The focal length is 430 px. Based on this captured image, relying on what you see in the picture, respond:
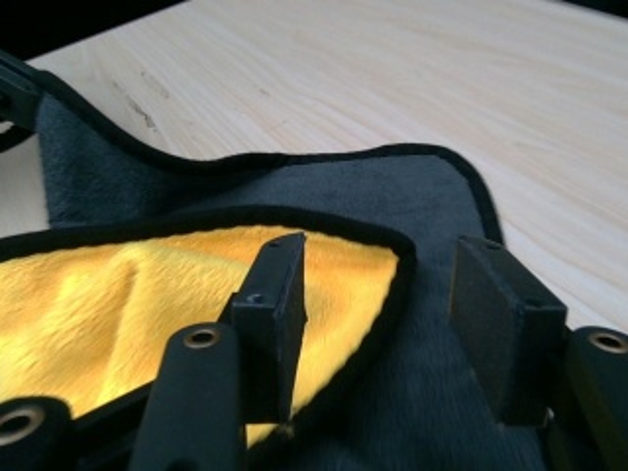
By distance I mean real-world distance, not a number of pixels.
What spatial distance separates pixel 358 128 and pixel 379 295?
141mm

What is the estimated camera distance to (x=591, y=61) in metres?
0.292

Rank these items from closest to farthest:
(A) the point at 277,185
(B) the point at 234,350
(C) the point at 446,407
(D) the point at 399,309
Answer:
(B) the point at 234,350
(C) the point at 446,407
(D) the point at 399,309
(A) the point at 277,185

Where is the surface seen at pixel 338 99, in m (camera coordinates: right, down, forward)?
(0.018, -0.097, 0.303)

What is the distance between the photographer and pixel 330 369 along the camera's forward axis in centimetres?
15.6

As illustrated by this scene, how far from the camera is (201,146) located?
28.8 centimetres

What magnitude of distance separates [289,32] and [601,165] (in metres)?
0.281

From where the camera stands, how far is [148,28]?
17.15 inches

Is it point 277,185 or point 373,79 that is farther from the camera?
point 373,79

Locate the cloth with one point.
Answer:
(334, 207)

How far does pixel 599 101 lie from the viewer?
0.857 ft

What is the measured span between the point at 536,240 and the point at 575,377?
158mm

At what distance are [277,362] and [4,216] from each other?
0.893ft

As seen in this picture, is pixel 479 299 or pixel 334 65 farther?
pixel 334 65

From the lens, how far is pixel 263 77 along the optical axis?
336mm

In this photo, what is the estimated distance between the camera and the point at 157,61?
14.98 inches

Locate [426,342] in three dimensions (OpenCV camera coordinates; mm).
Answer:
(46, 43, 169)

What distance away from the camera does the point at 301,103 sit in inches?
12.03
